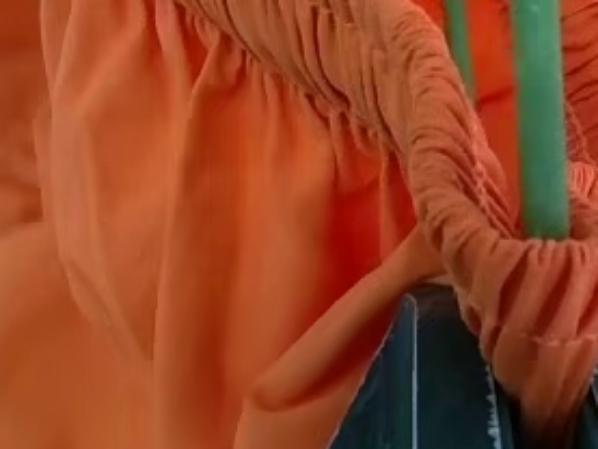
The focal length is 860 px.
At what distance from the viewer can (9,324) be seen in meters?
0.24

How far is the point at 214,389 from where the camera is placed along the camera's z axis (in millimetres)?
124

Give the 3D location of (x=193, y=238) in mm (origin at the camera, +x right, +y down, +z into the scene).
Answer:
(-15, 2, 128)

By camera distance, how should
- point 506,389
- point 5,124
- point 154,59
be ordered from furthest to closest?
point 5,124
point 154,59
point 506,389

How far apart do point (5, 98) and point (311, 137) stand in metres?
0.17

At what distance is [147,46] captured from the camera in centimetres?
14.4

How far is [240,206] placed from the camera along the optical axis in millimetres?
127

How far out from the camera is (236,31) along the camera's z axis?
0.12 metres

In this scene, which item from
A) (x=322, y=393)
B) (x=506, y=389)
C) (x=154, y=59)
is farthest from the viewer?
(x=154, y=59)

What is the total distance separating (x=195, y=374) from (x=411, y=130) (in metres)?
0.06

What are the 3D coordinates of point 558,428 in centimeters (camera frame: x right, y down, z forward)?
(2.1, 1.6, 6.6)

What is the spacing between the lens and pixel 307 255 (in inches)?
4.59

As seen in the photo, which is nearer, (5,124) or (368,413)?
(368,413)

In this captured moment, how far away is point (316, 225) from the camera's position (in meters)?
0.12

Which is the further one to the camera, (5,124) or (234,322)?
(5,124)

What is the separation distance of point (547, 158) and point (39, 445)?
195mm

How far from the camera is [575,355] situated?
0.06 metres

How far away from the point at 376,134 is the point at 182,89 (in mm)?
47

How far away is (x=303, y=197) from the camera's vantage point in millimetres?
117

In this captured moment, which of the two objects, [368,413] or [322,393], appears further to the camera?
[322,393]

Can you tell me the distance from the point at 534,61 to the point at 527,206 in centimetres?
1.2

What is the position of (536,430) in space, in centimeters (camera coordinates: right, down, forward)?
(1.9, 1.7, 6.6)

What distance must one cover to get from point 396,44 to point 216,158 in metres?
0.05
